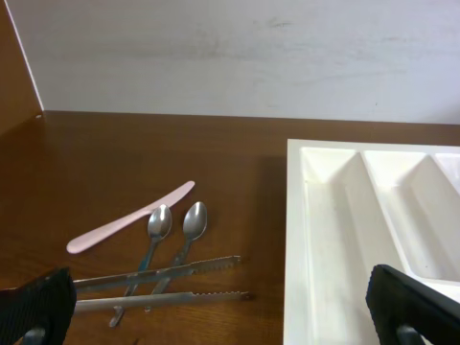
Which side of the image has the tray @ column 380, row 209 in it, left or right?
Right
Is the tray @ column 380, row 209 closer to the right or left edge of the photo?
Right
